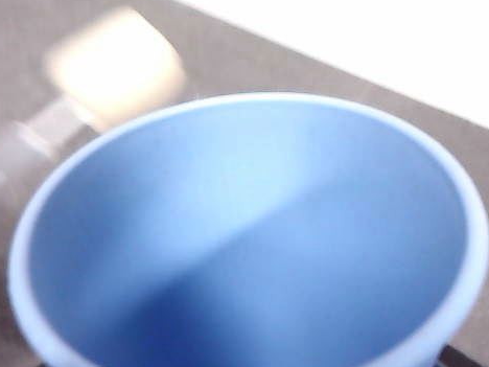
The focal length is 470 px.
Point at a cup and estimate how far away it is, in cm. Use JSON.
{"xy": [250, 271], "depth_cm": 13.2}
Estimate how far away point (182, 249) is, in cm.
12.1
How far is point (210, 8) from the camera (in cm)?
76.6
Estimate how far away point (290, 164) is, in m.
0.12
